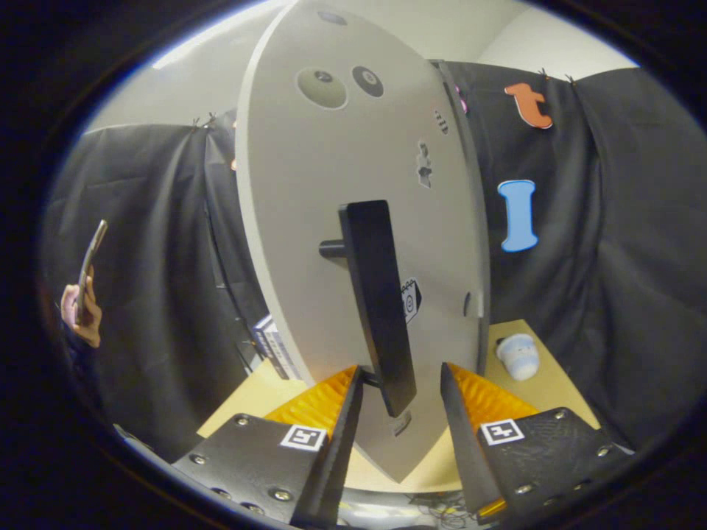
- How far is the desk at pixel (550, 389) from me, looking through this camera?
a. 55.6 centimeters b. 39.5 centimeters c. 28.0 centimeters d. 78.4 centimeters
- b
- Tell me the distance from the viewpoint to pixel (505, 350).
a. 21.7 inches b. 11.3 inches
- a
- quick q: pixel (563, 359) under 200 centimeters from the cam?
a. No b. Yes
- b
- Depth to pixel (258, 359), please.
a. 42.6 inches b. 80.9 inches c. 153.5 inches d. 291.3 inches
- a
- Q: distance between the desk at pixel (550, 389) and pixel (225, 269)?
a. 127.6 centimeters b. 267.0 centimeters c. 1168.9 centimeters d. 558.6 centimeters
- a
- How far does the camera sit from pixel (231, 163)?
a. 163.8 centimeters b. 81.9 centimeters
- b
